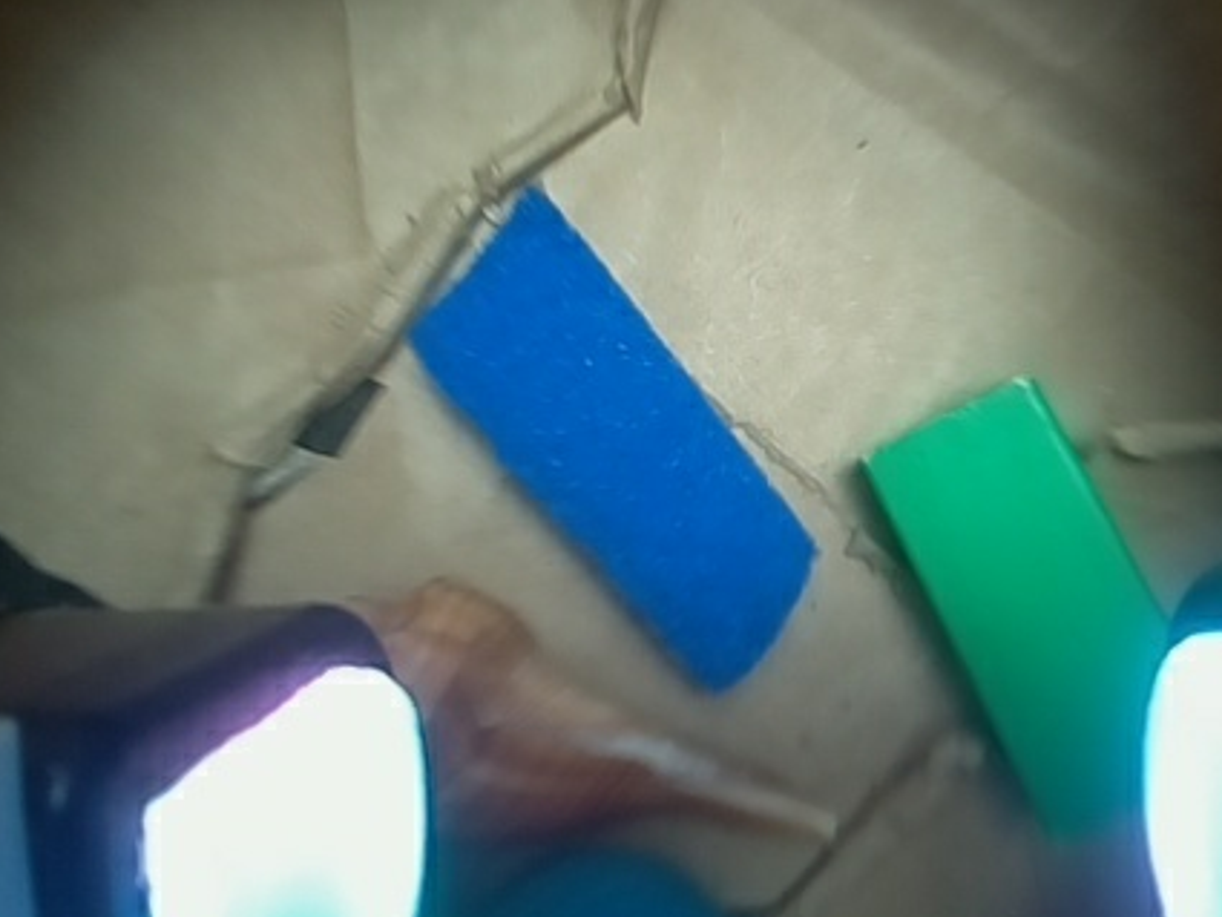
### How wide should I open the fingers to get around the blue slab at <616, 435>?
29 millimetres

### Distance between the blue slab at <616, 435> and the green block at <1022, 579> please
64 millimetres

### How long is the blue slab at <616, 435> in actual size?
70 millimetres

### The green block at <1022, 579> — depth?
141 millimetres

